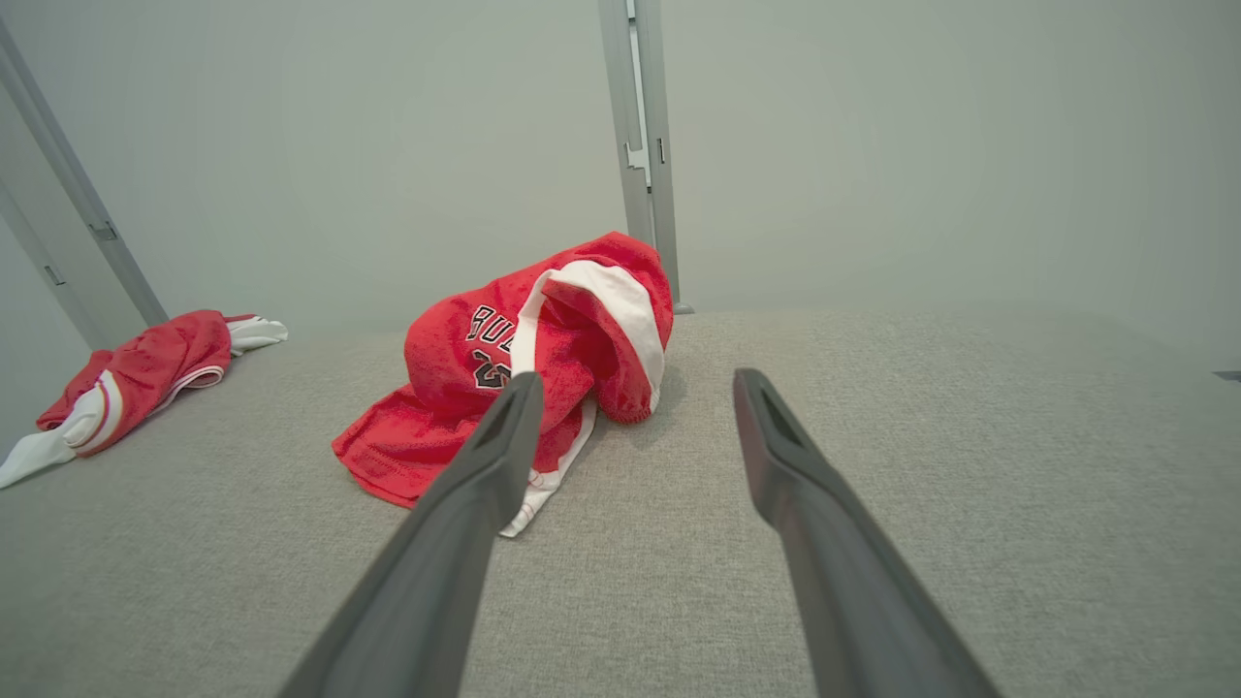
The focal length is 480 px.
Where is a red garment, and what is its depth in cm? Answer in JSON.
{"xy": [566, 321], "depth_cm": 29.4}
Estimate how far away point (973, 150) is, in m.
0.640
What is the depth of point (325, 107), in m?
0.708
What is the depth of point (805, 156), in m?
0.674
